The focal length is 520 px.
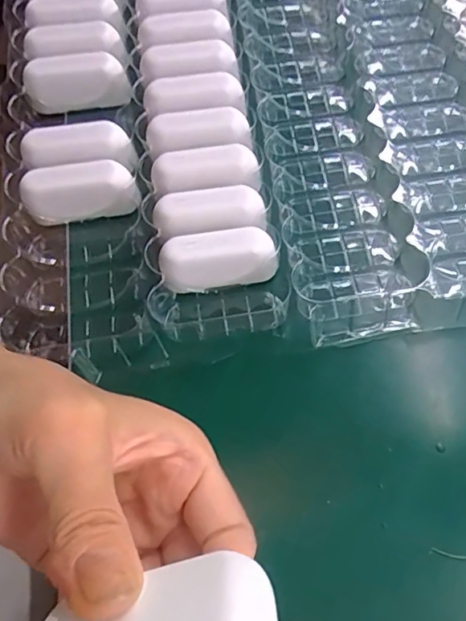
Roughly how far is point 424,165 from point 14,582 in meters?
0.352

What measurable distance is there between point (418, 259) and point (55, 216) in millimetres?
214

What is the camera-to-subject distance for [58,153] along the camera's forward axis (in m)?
0.333

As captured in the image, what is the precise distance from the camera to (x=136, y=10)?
399mm

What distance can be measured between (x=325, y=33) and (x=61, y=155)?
0.217 meters

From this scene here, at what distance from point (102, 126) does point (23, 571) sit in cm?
26.5

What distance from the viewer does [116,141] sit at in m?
0.338

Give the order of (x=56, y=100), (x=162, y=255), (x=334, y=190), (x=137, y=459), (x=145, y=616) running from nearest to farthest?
1. (x=145, y=616)
2. (x=137, y=459)
3. (x=162, y=255)
4. (x=334, y=190)
5. (x=56, y=100)

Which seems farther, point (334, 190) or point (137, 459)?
point (334, 190)

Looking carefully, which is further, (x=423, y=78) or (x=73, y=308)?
(x=423, y=78)

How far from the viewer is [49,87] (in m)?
0.367

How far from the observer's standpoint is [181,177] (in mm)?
317

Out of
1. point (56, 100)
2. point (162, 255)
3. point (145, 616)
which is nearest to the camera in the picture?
point (145, 616)

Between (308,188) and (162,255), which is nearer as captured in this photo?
(162,255)

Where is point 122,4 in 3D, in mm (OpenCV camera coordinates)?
(-74, -215, 406)

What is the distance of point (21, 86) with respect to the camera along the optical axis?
0.370 metres

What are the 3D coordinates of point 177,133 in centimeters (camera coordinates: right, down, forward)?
(-3.1, -10.5, 33.1)

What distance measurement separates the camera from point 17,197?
0.325 m

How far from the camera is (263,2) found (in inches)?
16.47

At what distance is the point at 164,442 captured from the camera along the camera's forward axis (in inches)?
7.14

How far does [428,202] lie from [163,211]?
16.2 centimetres

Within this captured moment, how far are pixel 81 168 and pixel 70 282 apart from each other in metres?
0.067

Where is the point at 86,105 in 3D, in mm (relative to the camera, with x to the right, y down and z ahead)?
(-92, -132, 370)
